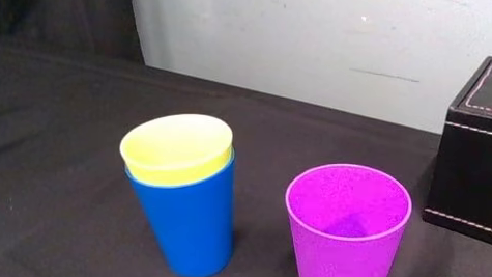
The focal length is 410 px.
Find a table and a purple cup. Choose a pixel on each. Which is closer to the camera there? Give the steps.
Table: at (50, 275), depth ≈ 27.4 cm
Purple cup: at (349, 244), depth ≈ 18.4 cm
Comparison: 18.4 < 27.4
Closer to the camera: purple cup
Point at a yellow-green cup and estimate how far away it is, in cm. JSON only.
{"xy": [175, 148], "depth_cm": 25.9}
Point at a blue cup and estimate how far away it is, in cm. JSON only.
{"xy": [189, 223], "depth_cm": 23.5}
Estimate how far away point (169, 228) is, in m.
0.238
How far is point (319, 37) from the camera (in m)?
0.731
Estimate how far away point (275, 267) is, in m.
0.280
